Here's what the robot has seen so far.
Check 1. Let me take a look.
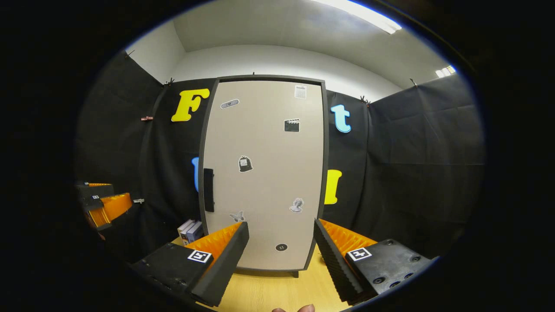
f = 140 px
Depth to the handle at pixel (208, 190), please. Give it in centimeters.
Somewhere near 36.1 centimetres.
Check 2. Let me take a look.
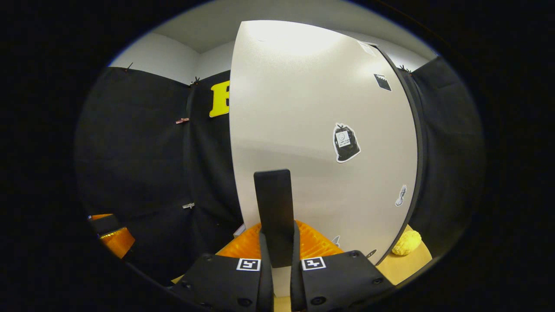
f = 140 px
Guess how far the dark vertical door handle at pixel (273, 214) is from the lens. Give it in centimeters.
The dark vertical door handle at pixel (273, 214) sits about 12.9 centimetres away.
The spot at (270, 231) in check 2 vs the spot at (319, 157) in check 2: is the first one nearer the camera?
Yes
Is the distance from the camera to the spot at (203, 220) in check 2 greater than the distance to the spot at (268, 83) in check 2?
Yes
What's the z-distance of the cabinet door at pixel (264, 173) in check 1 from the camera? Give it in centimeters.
Depth: 38.8 centimetres.
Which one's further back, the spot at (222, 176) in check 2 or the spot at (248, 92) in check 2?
The spot at (222, 176) in check 2 sits farther back.
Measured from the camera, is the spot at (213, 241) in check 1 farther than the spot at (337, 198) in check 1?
No
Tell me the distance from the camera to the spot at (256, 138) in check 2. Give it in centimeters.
18.6 centimetres or so.
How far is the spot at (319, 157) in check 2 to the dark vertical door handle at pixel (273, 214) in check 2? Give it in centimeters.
About 10.7 centimetres, straight-line.
